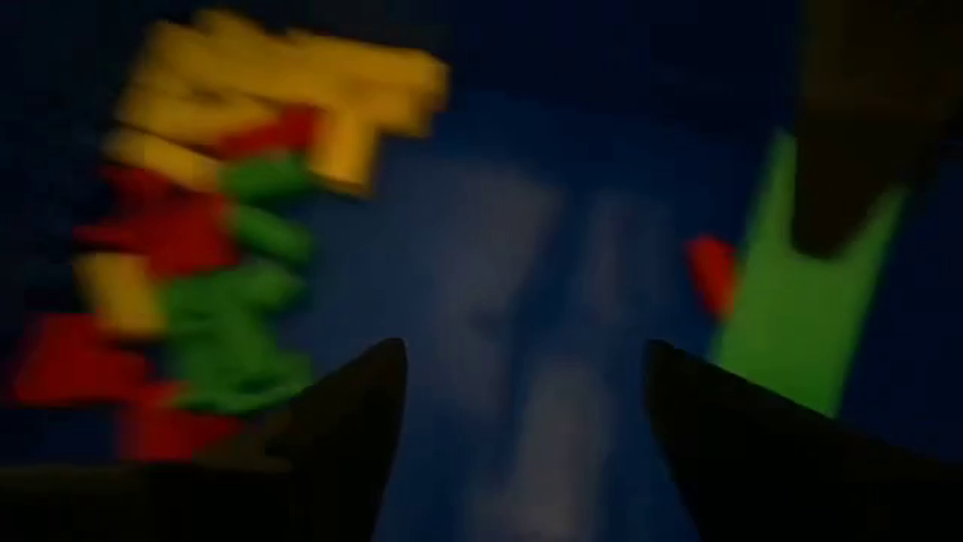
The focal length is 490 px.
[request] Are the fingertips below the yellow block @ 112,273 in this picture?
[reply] Yes.
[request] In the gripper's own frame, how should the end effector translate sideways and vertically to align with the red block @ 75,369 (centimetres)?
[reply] The sideways and vertical offset from the gripper's axis to the red block @ 75,369 is 29.5 centimetres left and 12.1 centimetres down.
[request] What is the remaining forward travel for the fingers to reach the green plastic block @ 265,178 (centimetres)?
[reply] 28.3 centimetres or so.
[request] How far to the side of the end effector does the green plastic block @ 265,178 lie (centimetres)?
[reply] About 18.2 centimetres left, I think.
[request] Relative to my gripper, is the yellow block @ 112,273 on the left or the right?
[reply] For the yellow block @ 112,273, it's left.
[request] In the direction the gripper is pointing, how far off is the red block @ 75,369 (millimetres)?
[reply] Still 195 millimetres.
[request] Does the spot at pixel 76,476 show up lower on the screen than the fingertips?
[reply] Yes.
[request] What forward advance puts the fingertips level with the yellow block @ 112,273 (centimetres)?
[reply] It's 23.4 centimetres.
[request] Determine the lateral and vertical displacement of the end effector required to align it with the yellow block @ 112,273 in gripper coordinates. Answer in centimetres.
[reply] Move the gripper 28.4 centimetres left and 6.4 centimetres down.
